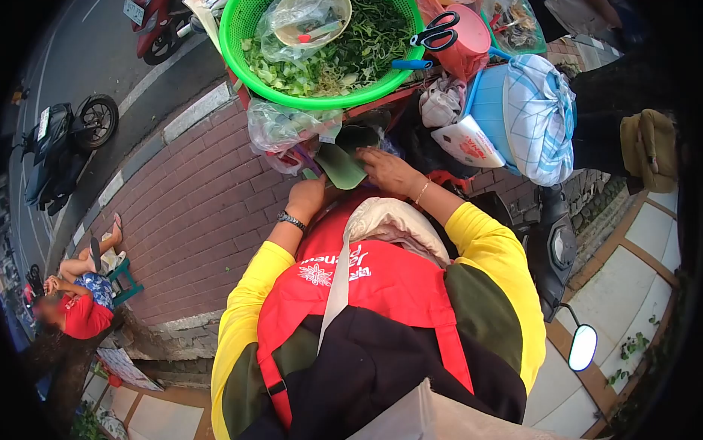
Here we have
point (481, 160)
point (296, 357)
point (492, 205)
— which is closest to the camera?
point (296, 357)

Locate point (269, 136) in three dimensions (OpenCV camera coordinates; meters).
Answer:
(-0.147, -0.151, 0.380)

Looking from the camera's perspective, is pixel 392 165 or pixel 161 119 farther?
pixel 161 119

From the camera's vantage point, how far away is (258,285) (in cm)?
38.2

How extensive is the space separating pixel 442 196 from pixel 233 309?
0.450 m

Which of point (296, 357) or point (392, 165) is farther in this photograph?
point (392, 165)

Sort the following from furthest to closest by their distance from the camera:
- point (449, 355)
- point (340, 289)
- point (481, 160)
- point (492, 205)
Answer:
point (492, 205)
point (481, 160)
point (340, 289)
point (449, 355)

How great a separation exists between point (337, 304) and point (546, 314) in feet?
2.019

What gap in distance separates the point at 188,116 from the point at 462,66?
1.479 metres

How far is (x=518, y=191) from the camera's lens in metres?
1.411

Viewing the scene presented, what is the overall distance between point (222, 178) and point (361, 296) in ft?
4.257

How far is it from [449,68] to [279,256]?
20.99 inches

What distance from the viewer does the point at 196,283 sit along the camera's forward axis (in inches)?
56.29

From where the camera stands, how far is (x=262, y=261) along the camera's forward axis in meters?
0.415

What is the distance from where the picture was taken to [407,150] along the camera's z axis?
1.958ft

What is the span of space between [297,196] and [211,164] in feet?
3.509

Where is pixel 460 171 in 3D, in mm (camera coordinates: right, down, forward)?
(356, -158, 678)

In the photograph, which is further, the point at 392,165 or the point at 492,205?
the point at 492,205

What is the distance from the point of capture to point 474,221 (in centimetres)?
39.6

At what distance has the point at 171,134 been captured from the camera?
1.117 m

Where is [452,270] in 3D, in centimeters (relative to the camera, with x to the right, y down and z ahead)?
(12.0, 6.0, 24.9)

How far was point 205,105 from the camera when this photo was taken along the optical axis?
1081mm

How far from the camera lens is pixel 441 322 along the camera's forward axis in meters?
0.193
